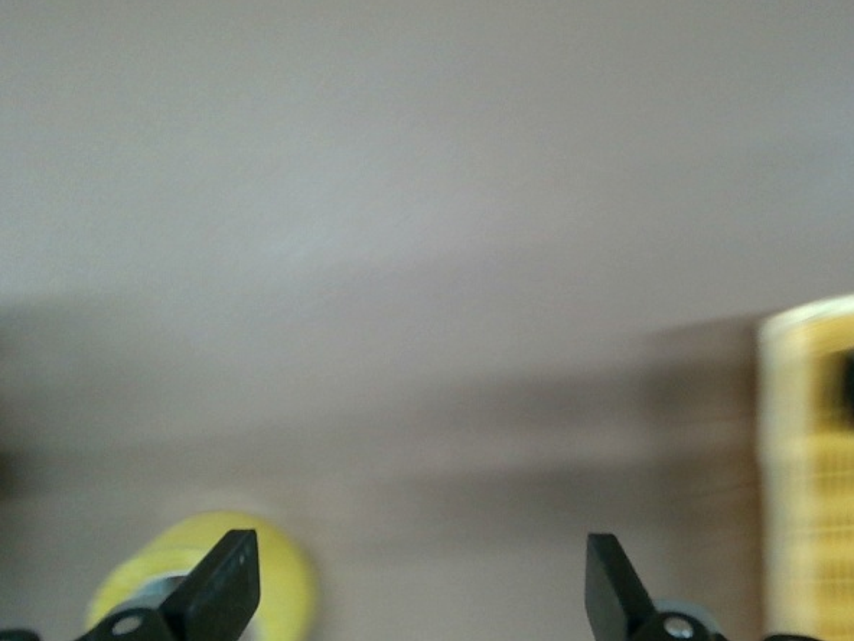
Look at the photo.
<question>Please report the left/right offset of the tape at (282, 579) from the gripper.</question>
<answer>Left by 9.8 cm</answer>
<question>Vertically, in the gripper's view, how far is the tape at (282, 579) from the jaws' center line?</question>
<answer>Down by 10.3 cm</answer>
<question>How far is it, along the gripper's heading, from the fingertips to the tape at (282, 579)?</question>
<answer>16.2 cm</answer>
